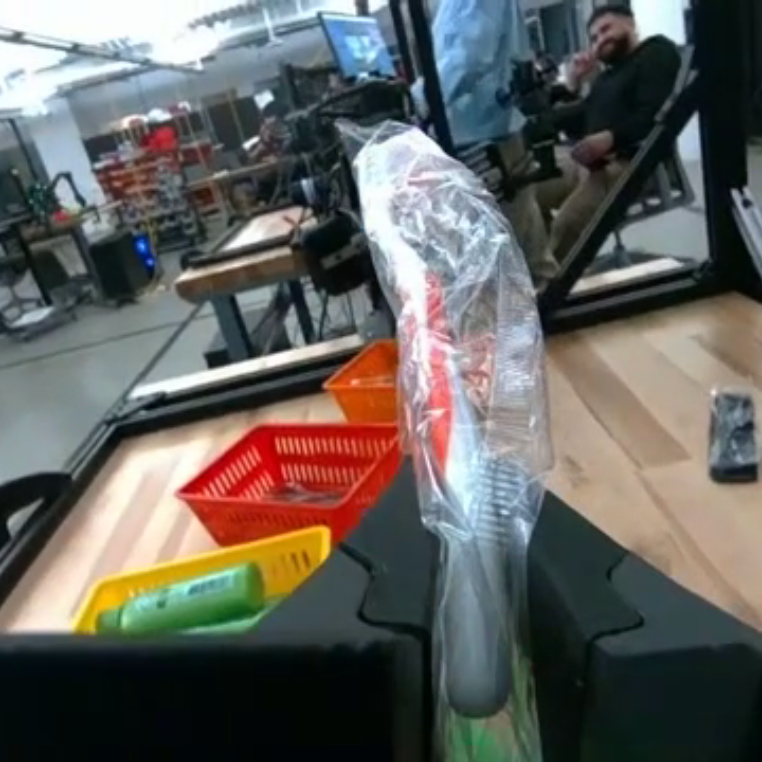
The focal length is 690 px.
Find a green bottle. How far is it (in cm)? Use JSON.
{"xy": [212, 600], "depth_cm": 40.9}
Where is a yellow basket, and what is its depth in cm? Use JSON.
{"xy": [288, 553], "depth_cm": 44.2}
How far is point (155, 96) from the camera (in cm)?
476.0
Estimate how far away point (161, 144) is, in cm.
465.6
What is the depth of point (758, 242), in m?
0.77
